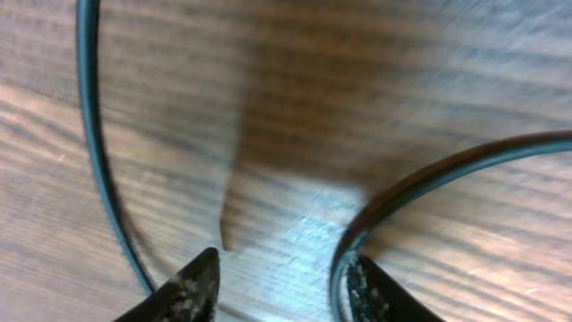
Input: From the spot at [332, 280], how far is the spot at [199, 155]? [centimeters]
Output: 6.2 centimeters
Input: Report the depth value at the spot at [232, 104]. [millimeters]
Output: 77 millimeters
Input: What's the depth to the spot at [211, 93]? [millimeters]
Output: 76 millimeters
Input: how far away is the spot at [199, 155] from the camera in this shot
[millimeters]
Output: 85 millimeters
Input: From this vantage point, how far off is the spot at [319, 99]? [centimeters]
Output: 7.2 centimeters
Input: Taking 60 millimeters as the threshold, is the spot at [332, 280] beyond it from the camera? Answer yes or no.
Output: yes
